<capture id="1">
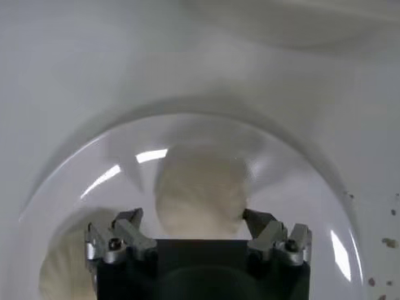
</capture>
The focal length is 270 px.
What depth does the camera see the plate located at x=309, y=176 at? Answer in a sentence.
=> The camera is 24.6 centimetres from the plate located at x=309, y=176.
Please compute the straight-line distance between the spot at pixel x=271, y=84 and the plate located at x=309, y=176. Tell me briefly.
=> Approximately 9.3 centimetres.
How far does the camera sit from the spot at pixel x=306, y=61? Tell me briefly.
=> 26.6 centimetres, roughly.
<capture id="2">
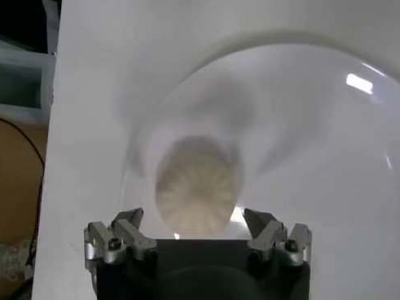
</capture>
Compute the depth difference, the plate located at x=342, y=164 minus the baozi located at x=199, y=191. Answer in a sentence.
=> I'd say 4.8 centimetres.
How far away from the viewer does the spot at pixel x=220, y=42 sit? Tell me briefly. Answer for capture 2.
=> 27.7 centimetres, roughly.
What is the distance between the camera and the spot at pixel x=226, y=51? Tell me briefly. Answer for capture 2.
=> Roughly 27.8 centimetres from the viewpoint.
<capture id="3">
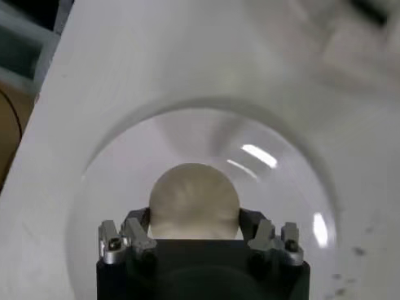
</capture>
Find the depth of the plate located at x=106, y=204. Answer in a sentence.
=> Its depth is about 31.7 centimetres.
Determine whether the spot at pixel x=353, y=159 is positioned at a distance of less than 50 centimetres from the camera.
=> Yes.
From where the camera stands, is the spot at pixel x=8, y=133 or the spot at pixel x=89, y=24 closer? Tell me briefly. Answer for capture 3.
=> The spot at pixel x=89, y=24, it seems.
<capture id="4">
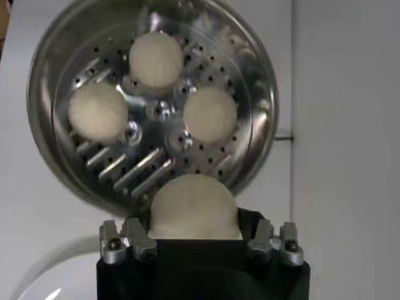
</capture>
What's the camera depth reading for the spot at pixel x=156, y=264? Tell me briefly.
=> About 14.3 centimetres from the camera.
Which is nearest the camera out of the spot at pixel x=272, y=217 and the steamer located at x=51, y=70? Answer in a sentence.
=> I'd say the steamer located at x=51, y=70.
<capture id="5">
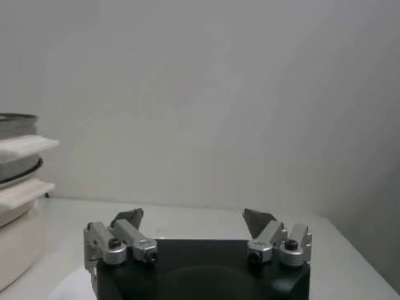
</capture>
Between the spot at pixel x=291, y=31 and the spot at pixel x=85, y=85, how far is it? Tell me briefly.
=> About 45.9 centimetres apart.
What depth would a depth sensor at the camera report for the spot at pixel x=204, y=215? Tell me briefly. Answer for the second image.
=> Somewhere near 23.1 centimetres.
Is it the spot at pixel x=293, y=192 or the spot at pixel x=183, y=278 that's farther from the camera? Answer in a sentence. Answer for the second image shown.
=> It's the spot at pixel x=293, y=192.
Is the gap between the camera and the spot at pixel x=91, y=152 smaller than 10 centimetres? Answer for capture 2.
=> No.
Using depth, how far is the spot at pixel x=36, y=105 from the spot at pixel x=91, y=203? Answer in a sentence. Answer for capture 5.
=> My estimate is 27.1 centimetres.
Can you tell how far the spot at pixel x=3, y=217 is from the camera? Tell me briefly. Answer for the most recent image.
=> About 31.3 centimetres.
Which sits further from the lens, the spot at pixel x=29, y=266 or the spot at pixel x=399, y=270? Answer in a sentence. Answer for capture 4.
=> That's the spot at pixel x=29, y=266.
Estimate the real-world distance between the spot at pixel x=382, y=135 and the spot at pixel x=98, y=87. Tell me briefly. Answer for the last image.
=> Roughly 62.9 centimetres in a straight line.
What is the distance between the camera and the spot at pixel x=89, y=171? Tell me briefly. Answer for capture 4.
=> About 34.7 centimetres from the camera.
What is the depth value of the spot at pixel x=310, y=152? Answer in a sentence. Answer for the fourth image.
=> The spot at pixel x=310, y=152 sits about 51.7 centimetres away.
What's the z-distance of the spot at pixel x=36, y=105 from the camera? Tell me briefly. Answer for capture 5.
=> 61.4 centimetres or so.
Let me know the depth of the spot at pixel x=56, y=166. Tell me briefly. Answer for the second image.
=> 27.9 centimetres.
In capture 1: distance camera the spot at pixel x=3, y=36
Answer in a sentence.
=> It's about 24.4 centimetres away.
